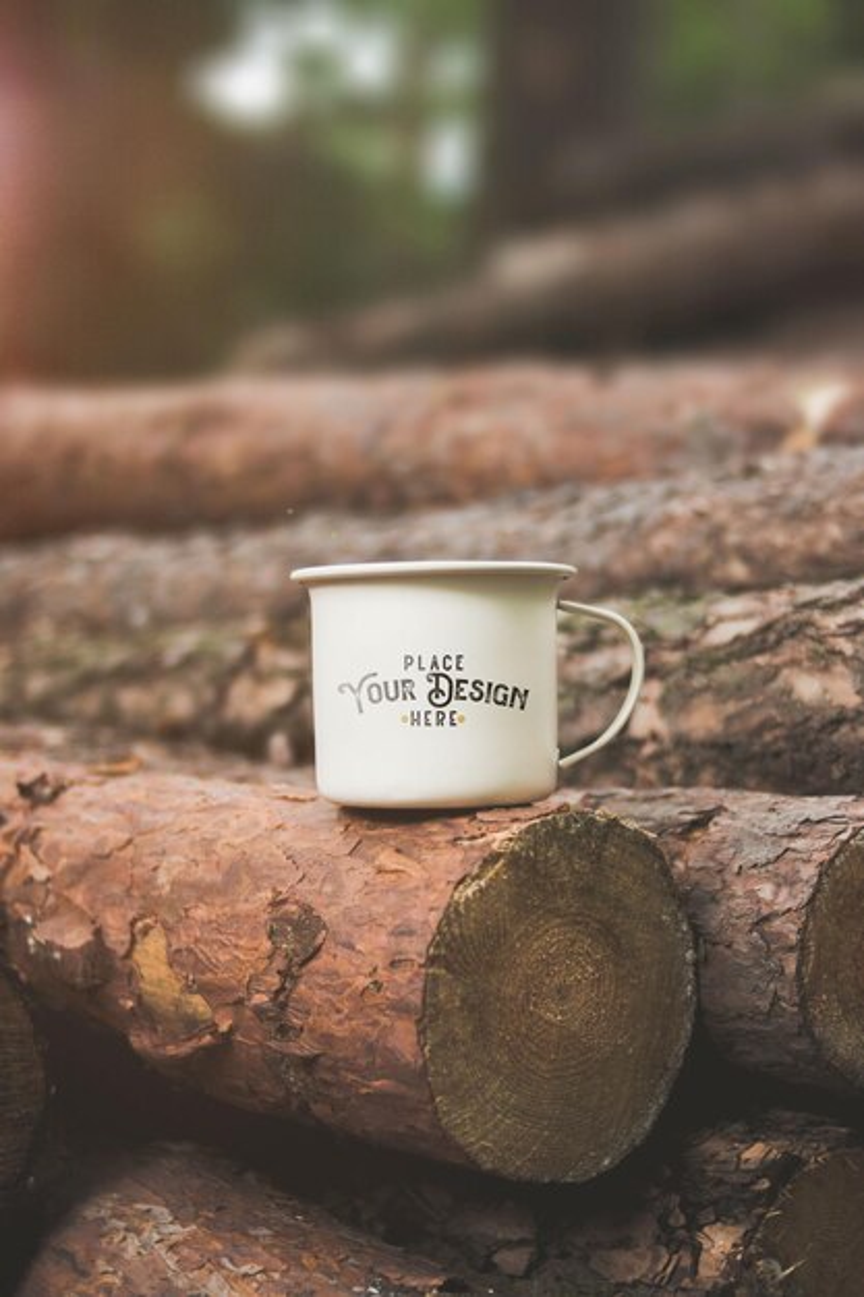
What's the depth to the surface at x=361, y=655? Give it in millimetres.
About 695 millimetres

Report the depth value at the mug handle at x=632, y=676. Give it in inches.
About 29.6 inches

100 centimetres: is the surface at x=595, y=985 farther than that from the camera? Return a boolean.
False

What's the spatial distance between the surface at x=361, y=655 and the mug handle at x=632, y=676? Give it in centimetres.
About 10.6 centimetres

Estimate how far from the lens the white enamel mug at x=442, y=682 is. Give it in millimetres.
About 687 millimetres

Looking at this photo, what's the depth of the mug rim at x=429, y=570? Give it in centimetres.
About 68.0 centimetres

